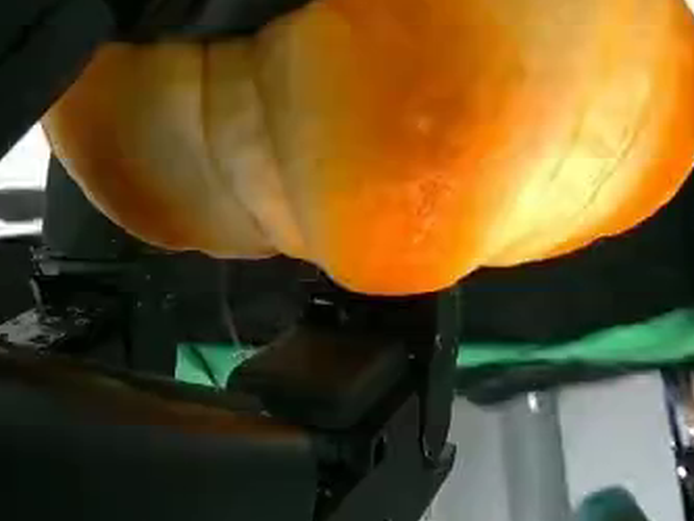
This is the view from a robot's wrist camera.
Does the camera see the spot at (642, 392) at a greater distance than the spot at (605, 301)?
Yes.
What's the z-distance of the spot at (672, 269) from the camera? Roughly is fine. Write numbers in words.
Seven hundred thirty-six millimetres.
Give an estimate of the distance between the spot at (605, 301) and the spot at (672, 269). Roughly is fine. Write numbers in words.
Sixty-four millimetres.
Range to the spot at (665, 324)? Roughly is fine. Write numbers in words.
Seven hundred fifty-one millimetres.
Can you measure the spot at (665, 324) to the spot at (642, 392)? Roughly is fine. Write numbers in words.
One thousand fifty-two millimetres.
